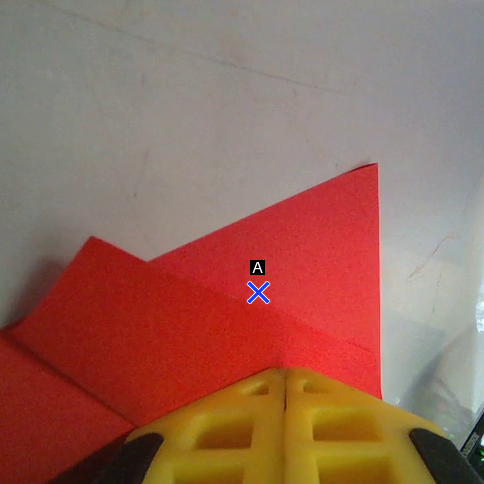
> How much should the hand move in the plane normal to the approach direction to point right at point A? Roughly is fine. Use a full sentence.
Aiming the tool tip at point A without moving forward requires 0.01 m to the left and 0.03 m up.
